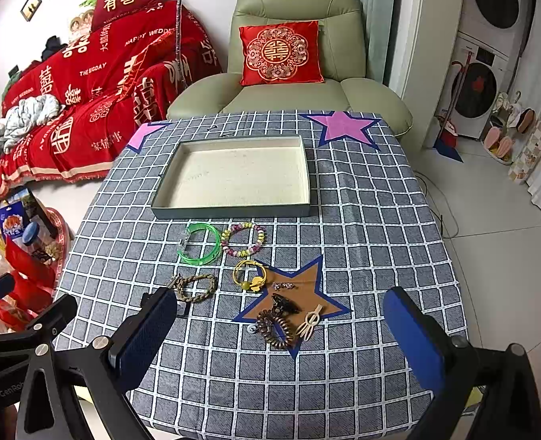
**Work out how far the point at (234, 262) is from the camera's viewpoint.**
About 380 millimetres

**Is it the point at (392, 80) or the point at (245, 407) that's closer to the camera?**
The point at (245, 407)

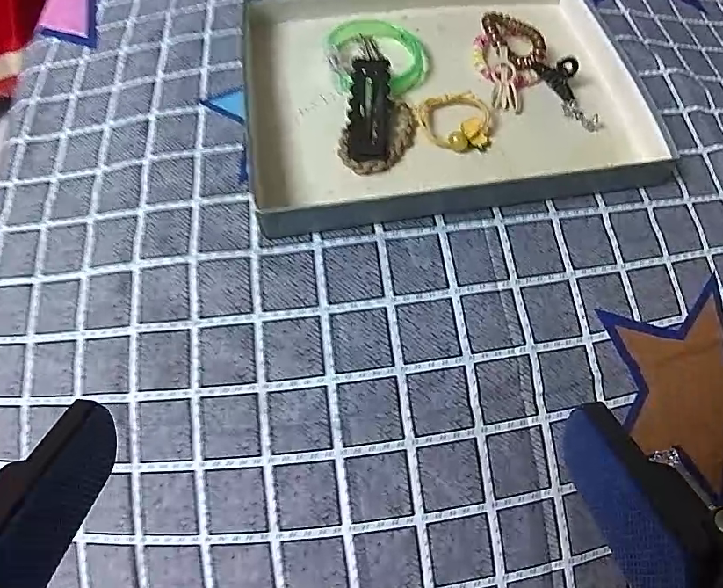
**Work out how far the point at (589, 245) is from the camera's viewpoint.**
About 334 millimetres

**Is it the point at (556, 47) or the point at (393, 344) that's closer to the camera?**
The point at (393, 344)

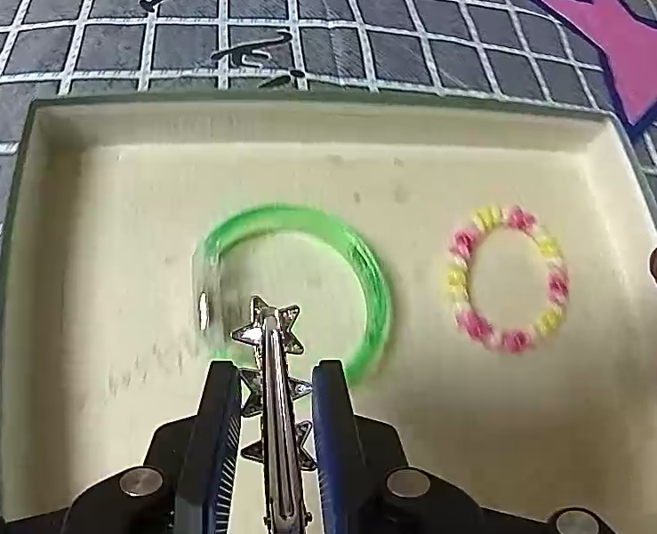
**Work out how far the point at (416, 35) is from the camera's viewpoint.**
About 298 millimetres

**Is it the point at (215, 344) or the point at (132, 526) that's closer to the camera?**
The point at (132, 526)

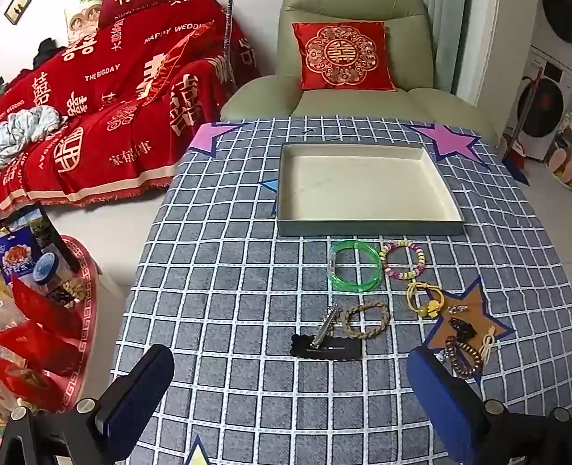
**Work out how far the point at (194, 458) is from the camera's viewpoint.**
About 216 millimetres

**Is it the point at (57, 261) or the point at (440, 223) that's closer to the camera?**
The point at (440, 223)

